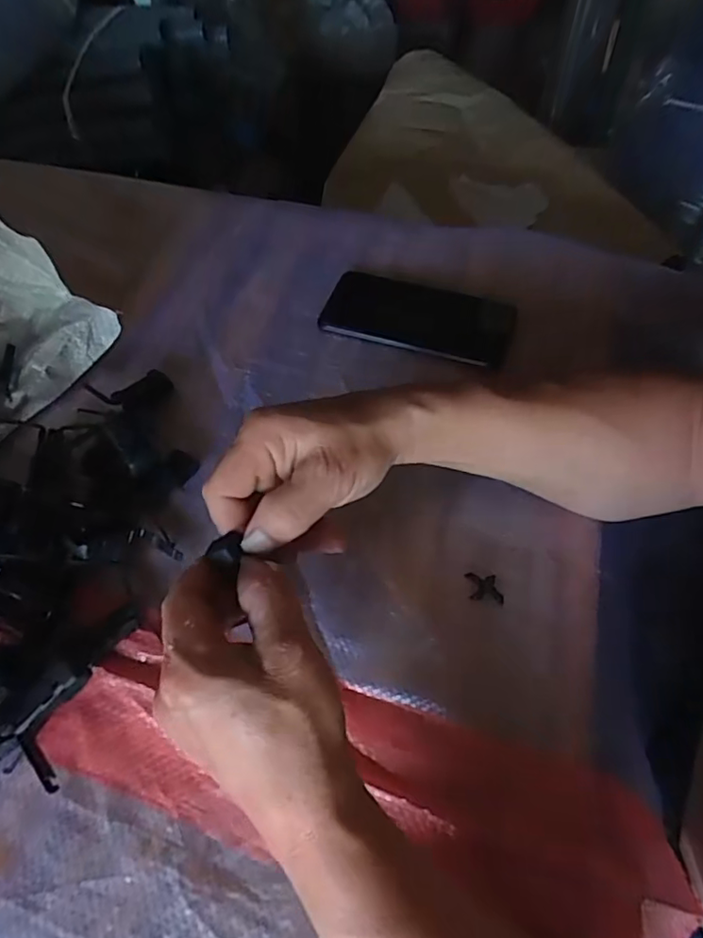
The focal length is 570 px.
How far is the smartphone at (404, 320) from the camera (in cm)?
49.8
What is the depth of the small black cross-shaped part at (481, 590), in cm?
36.0
